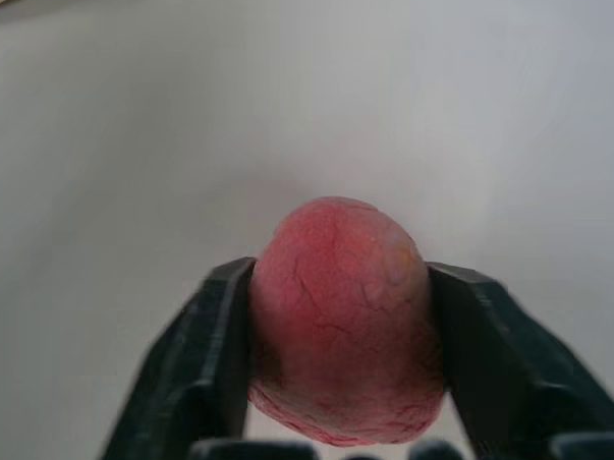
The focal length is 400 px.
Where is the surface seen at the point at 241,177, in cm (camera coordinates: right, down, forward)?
(-2.3, -1.8, 14.0)

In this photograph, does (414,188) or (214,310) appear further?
(414,188)

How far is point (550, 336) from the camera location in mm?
64

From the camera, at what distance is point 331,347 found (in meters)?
0.073

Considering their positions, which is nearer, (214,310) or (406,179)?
(214,310)

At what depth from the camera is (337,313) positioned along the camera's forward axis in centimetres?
7.3

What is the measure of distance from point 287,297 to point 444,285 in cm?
3.2

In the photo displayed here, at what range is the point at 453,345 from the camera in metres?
0.077

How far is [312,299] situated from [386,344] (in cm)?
1.6

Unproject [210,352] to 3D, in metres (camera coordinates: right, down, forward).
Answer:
(-0.015, 0.019, 0.061)

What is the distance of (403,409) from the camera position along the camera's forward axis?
0.076 meters

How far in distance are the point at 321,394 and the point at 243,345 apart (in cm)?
1.7

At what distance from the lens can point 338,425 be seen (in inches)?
3.00

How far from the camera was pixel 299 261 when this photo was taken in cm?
7.6

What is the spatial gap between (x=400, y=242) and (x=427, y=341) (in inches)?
0.79

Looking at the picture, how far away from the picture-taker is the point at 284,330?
75 millimetres

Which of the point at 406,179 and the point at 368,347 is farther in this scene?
the point at 406,179

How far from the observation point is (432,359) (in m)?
0.079

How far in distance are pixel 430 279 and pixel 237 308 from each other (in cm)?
4.1

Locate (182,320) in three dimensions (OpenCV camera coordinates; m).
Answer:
(-0.021, 0.015, 0.068)

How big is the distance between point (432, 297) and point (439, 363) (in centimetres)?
1.3
